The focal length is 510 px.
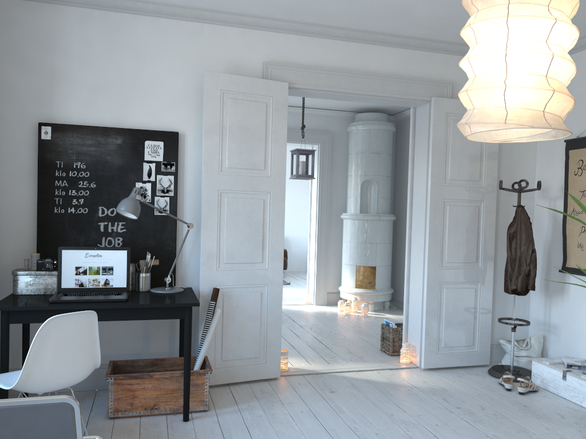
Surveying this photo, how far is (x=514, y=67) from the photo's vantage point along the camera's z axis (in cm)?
145

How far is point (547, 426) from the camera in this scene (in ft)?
10.7

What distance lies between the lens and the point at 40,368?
242cm

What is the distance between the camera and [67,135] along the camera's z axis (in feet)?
11.7

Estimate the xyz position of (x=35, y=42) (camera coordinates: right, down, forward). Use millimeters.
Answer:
(-1795, -1302, 3534)

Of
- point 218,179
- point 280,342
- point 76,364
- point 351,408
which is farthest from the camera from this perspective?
point 280,342

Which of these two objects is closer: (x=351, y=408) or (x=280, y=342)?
(x=351, y=408)

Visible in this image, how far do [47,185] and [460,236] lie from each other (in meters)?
3.31

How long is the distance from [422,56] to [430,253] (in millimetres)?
1687

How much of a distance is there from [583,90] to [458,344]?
2.37 metres

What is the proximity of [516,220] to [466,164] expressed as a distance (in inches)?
24.9

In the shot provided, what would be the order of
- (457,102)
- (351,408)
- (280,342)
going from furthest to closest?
(457,102)
(280,342)
(351,408)

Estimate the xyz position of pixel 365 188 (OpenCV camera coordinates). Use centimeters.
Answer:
(101, -56, 705)

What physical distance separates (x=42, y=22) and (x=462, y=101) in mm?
3161

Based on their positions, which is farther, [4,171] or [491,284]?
[491,284]

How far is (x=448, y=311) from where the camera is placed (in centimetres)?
441

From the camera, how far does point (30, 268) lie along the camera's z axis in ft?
10.9

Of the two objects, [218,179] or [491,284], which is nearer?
[218,179]

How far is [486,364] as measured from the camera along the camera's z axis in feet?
15.1

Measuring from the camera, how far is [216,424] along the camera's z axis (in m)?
3.16

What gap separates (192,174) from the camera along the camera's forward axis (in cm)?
386

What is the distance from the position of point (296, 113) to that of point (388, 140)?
4.44ft

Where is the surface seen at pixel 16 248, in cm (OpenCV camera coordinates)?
(-194, 14, 356)
